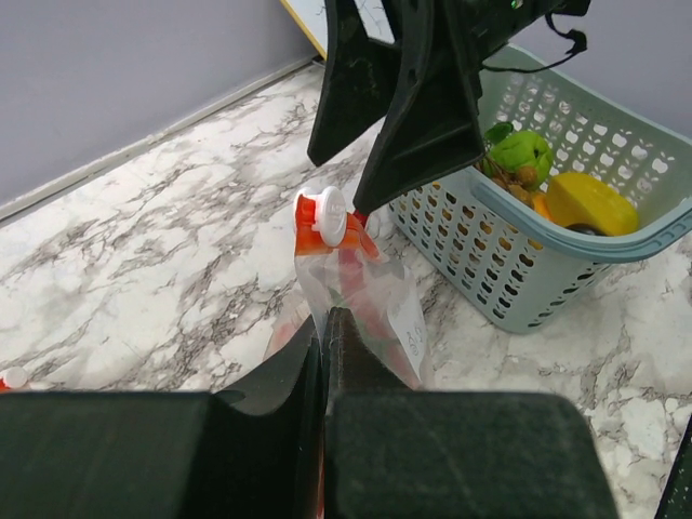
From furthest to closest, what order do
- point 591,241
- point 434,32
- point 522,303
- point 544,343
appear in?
point 544,343
point 522,303
point 591,241
point 434,32

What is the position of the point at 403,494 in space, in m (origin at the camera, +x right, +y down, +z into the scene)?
(0.004, 0.016, 0.029)

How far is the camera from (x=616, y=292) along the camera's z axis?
475 mm

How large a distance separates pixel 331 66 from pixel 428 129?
3.61 inches

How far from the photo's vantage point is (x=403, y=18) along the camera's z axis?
0.205m

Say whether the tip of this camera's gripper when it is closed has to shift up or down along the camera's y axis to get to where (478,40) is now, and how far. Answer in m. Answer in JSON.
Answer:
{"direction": "up", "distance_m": 0.146}

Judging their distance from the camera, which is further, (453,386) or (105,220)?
(105,220)

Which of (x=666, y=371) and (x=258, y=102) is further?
(x=258, y=102)

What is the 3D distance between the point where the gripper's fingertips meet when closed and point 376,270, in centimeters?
2.8

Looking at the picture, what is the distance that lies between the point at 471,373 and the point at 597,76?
57.9 cm

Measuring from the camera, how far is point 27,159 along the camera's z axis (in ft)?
1.749

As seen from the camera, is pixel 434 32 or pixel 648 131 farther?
pixel 648 131

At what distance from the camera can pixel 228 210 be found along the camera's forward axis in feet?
1.761

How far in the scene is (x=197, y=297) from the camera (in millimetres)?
456

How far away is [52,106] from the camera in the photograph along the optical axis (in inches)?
20.56

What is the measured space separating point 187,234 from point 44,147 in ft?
0.756

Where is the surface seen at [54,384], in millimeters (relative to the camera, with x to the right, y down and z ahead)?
(-277, 112, 393)

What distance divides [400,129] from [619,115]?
296mm

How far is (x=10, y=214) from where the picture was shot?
1.755 feet

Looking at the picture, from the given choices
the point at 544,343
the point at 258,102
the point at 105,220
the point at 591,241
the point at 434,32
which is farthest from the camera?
the point at 258,102

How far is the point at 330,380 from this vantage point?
85 mm

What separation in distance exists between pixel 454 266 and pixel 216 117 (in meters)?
0.451

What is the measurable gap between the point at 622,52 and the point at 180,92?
686 millimetres

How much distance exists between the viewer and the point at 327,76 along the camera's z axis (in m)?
0.287

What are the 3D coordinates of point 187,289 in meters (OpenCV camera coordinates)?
(-0.177, 0.026, 0.462)

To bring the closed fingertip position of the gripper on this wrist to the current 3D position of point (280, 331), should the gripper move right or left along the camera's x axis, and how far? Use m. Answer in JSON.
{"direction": "left", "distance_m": 0.063}

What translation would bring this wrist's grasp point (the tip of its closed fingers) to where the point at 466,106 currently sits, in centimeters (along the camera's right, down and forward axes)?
(6.9, -10.3, 7.5)
